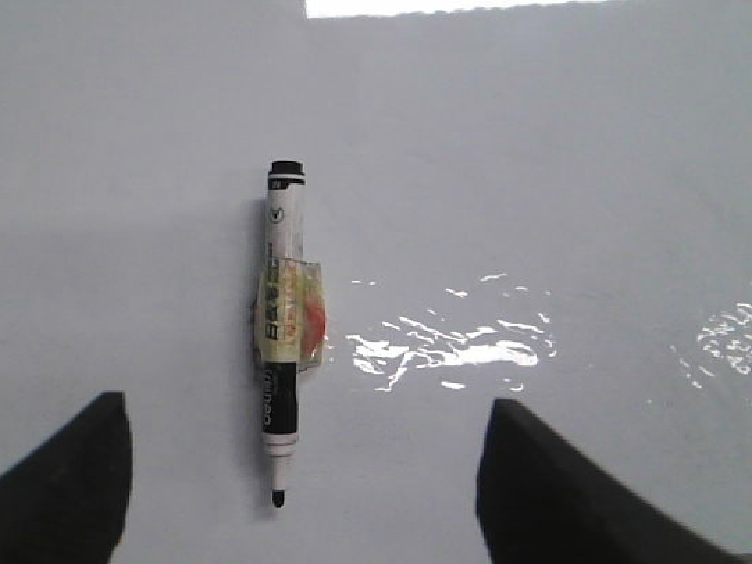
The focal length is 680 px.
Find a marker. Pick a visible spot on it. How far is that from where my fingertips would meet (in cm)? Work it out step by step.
Where the fingertips would meet: at (305, 443), depth ≈ 11.6 cm
Marker: at (284, 238), depth ≈ 26.8 cm
Forward = object depth − fingertip depth = 26.8 − 11.6 = 15.2 cm
Right of the fingertips ≈ -0.9 cm
Down from the fingertips ≈ -3.7 cm
Distance = √(forward² + right² + down²) = √(15.2² + (-0.9)² + (-3.7)²) = 15.7 cm
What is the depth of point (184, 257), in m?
0.293
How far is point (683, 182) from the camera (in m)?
0.308
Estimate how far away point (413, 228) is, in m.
0.299
